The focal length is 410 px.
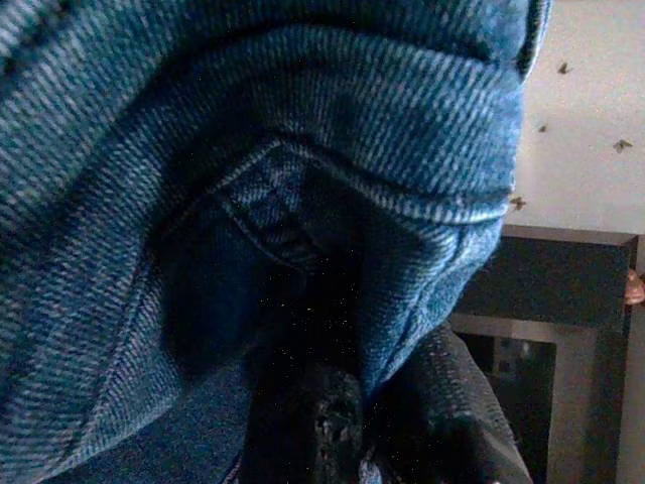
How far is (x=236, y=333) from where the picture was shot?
8.2 centimetres

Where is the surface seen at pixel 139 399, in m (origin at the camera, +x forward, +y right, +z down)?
(0.072, -0.032, 0.029)

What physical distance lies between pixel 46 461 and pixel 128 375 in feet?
0.052

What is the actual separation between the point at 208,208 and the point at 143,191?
11 millimetres

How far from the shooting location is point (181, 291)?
0.075m

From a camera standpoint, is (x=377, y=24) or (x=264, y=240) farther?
(x=264, y=240)

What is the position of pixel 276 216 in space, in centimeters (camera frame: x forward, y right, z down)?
(7.1, -0.8, -0.4)

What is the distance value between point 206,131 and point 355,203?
2.5 cm

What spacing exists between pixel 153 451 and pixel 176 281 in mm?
53

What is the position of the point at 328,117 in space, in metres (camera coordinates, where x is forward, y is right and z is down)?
(0.056, 0.001, -0.017)

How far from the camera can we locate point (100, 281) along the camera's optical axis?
6.1cm

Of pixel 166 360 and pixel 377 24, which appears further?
pixel 166 360

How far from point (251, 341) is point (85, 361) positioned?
0.031 m

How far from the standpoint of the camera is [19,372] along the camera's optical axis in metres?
0.057

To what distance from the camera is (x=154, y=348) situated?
73 millimetres

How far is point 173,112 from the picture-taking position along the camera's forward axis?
59 millimetres

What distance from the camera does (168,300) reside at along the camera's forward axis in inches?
2.88

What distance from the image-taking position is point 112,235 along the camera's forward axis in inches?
2.38

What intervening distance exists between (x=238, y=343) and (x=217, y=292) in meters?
0.012

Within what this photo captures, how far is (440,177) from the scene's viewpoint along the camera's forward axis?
5.4 centimetres
